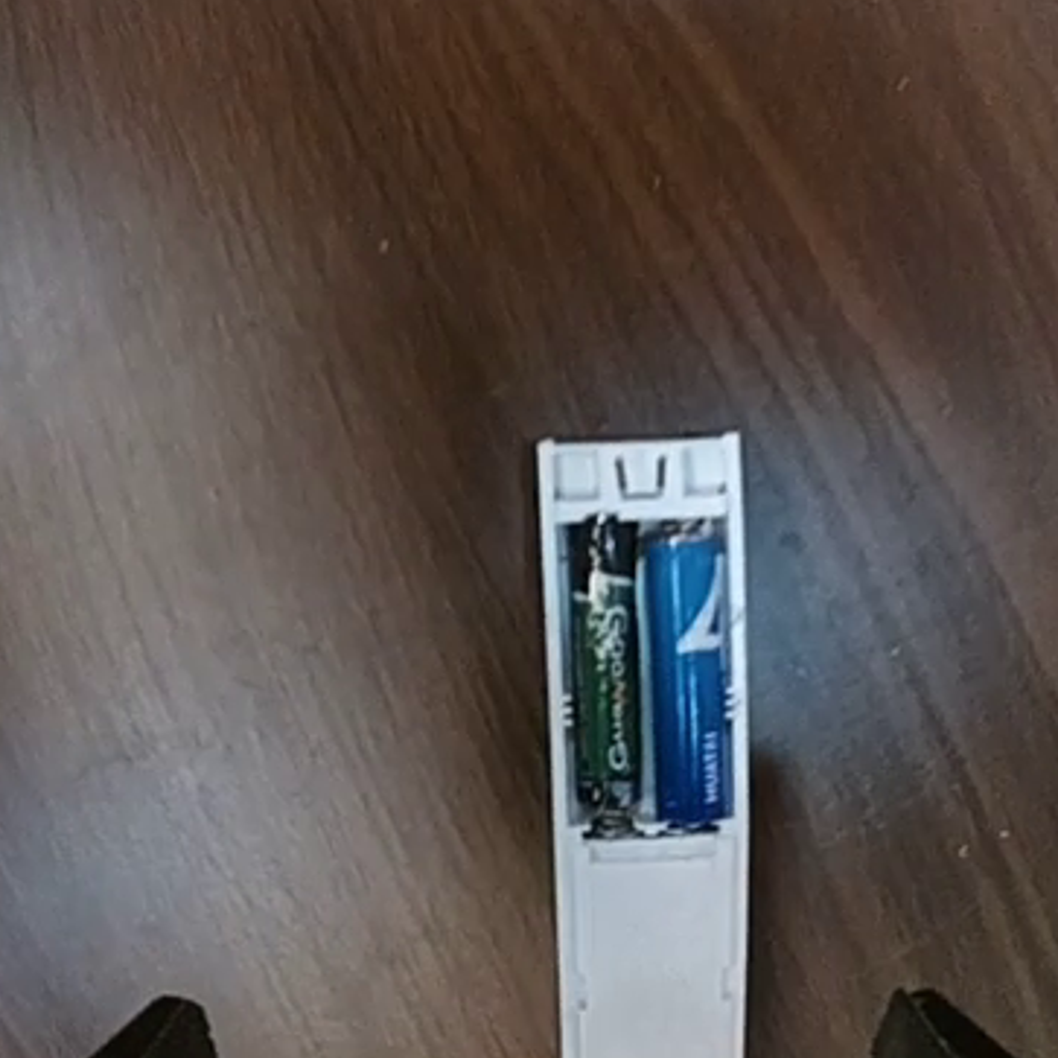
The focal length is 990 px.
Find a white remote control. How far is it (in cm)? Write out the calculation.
Position in the image: (651, 1004)
Endpoints: (556, 839), (748, 832)
Apparent span = √((748 - 556)² + (839 - 832)²) = 192 px
Real span ≈ 2.9 cm
Distance = focal length × real span / apparent span = 990 × 2.9 / 192 = 15.0 cm
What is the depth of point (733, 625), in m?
0.139
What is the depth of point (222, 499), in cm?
16.4
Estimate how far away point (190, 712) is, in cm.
16.4
